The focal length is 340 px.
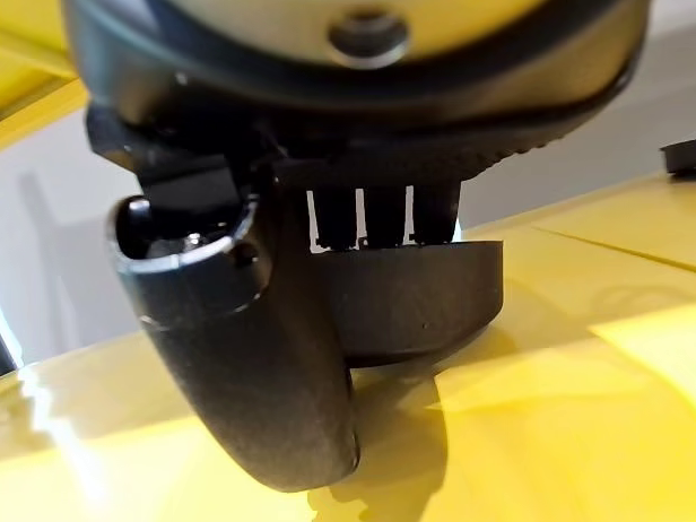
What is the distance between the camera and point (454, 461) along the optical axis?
97mm

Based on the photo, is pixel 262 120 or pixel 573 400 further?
pixel 573 400

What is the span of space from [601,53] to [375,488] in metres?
0.109

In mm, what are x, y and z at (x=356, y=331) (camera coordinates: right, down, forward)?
(2, 21, 102)

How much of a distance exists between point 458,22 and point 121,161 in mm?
57

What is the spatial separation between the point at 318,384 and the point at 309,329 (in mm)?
12

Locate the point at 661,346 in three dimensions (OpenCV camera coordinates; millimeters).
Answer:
(106, 29, 114)

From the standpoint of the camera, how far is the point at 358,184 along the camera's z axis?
0.084m

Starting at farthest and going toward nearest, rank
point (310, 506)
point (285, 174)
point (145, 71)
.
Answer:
point (310, 506)
point (285, 174)
point (145, 71)

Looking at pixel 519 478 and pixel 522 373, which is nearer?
pixel 519 478

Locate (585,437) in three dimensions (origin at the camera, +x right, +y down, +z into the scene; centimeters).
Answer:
(6.4, 4.8, 9.1)

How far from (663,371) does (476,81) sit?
11.4cm

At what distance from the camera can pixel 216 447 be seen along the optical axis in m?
0.136

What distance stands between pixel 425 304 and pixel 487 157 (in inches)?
1.96

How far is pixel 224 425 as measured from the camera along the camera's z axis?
6.5 cm

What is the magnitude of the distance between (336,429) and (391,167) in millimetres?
56

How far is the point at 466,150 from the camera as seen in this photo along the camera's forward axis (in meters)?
0.063

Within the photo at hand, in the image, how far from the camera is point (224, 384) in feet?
0.197

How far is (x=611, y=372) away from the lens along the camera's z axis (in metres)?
0.110

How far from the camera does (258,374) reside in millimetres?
60

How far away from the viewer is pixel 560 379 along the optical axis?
114 mm

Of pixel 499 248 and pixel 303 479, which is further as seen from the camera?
pixel 499 248

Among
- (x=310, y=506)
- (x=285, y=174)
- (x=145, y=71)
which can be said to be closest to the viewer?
(x=145, y=71)
